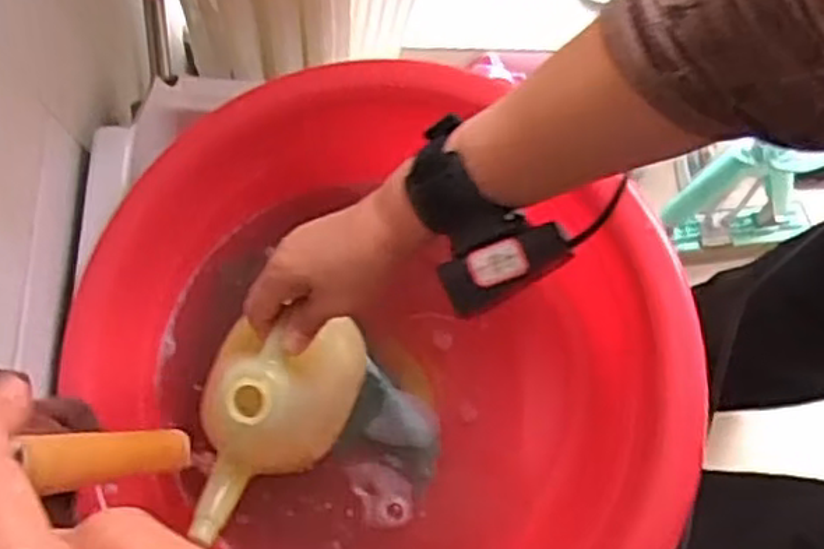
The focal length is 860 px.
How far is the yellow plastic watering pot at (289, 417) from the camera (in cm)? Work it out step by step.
Endpoints: (282, 329), (195, 541)
Physical size ≈ 14.7 cm
Size in the image = √((282 − 195)² + (541 − 329)²) = 229 px
Distance from the camera = focal length × physical size ÷ size in the image = 860 × 14.7 ÷ 229 = 55.2 cm
